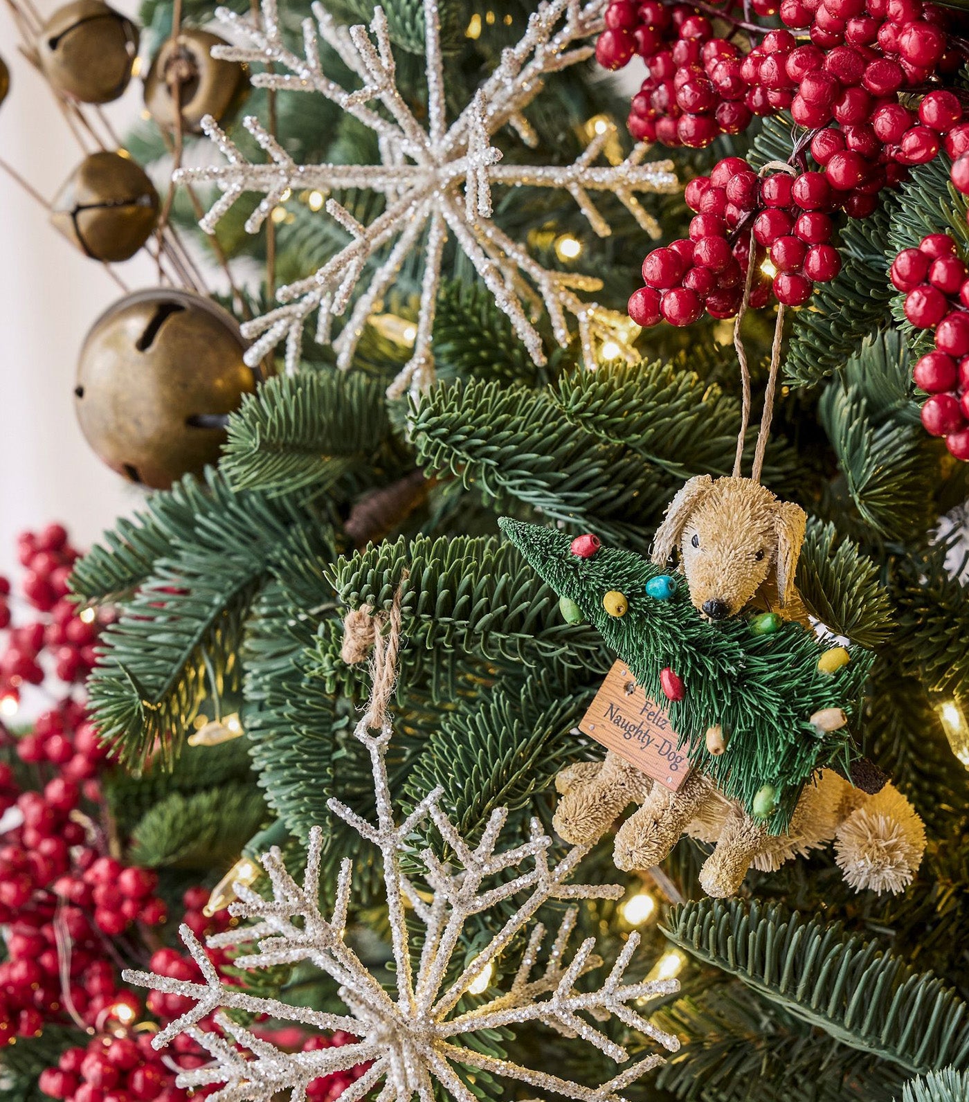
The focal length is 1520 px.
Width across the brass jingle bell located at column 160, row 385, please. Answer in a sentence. The real-world width of the brass jingle bell located at column 160, row 385 is close to 57 mm.
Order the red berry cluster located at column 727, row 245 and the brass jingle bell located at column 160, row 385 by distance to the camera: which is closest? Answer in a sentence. Looking at the red berry cluster located at column 727, row 245 and the brass jingle bell located at column 160, row 385, what sits nearer the lens is the red berry cluster.
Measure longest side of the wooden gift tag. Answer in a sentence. A ruler laid along the wooden gift tag would read about 35 mm.
